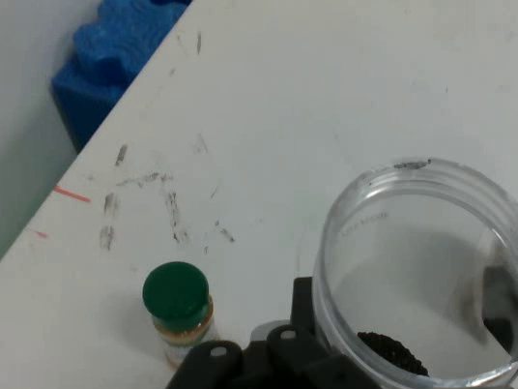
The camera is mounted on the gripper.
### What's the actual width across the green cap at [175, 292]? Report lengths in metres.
0.035 metres

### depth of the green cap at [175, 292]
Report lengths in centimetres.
32.9 centimetres

